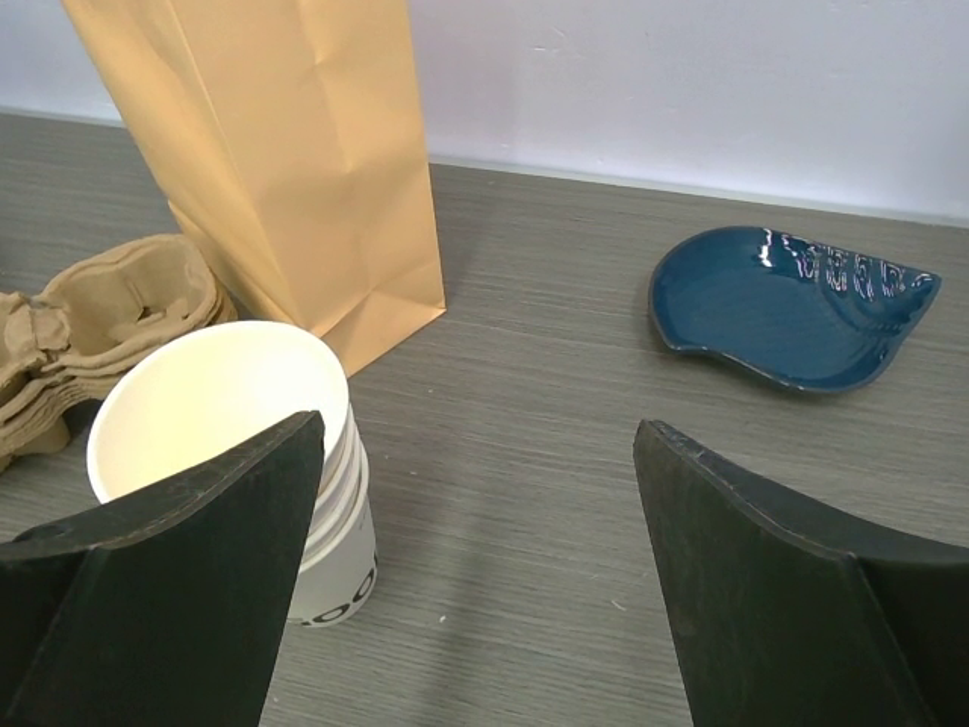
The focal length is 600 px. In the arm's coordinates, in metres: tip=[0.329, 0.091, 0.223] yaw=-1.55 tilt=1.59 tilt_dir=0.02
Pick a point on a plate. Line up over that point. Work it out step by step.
Plate: pixel (815, 317)
Spot straight below the gripper: (493, 660)
Offset right in the image ≈ 0.238 m
Offset up in the image ≈ 0.228 m
Image right, in the arm's axes = (cos(yaw), sin(yaw)) = (cos(-1.55), sin(-1.55)) = (0.021, -1.000)
Image up, in the arm's axes = (-sin(yaw), cos(yaw)) = (1.000, 0.021)
Move = offset right * image right + offset up * image up = 0.238 * (0.021, -1.000) + 0.228 * (1.000, 0.021) = (0.233, -0.233) m
New position = tip + move = (0.329, 0.091) + (0.233, -0.233) = (0.562, -0.142) m
Length of the move = sqrt(0.233^2 + (-0.233)^2) = 0.330 m
Lined up before the move (within 0.02 m)? 0.330 >= 0.02, so no
